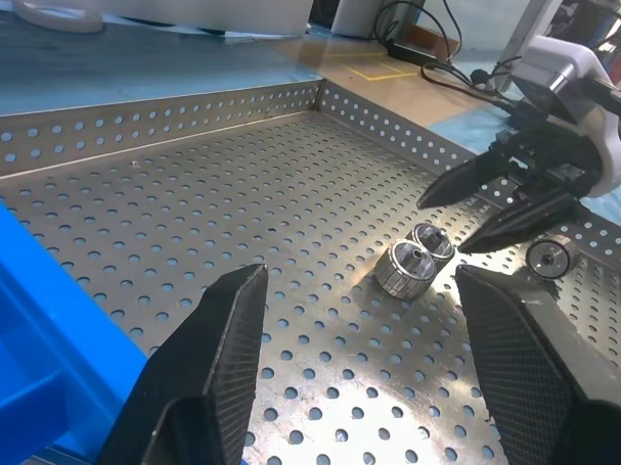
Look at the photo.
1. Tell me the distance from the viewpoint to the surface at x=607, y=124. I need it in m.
Approx. 0.232 m.
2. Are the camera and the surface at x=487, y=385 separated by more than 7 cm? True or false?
True.
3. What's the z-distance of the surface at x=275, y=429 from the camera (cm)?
Approx. 16.9 cm.
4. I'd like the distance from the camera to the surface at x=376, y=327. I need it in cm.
Approx. 23.1 cm.
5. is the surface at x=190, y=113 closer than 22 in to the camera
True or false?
True.
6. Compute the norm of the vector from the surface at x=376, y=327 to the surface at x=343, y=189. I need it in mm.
Approx. 155 mm.
